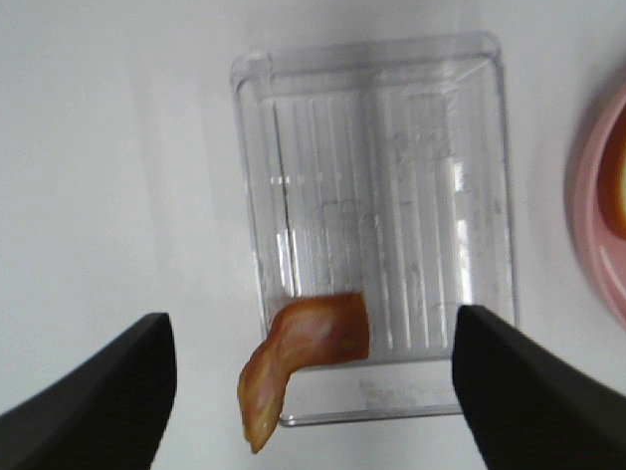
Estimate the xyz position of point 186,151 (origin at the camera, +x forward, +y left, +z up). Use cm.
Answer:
(28.7, 7.4, 4.9)

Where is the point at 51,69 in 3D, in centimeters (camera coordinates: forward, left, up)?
(27.9, 15.0, 9.5)

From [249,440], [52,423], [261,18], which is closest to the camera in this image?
[52,423]

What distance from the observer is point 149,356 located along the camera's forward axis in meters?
0.103

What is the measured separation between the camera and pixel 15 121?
28.3 centimetres

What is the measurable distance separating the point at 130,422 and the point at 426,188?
0.755 feet

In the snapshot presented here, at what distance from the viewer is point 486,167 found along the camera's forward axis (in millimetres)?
291

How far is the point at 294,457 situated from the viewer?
319 mm

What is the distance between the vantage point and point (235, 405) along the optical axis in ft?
1.027

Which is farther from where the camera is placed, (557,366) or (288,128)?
(288,128)

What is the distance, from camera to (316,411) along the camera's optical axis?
0.315 meters

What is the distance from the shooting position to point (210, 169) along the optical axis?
289 mm

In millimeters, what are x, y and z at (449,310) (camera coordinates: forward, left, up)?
(304, -83, -46)

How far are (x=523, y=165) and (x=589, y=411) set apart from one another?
24.2cm

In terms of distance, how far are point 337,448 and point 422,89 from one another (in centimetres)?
22.7

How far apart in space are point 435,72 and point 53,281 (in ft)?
0.846

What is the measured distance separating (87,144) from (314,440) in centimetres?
22.8

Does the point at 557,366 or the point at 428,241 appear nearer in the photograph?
the point at 557,366

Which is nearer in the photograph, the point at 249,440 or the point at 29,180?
the point at 249,440

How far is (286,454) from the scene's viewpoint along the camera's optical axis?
0.319 m

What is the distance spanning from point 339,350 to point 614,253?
17.1 cm

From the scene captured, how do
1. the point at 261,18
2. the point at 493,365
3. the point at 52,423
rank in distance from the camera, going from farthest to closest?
the point at 261,18
the point at 493,365
the point at 52,423

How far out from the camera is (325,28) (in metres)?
0.278
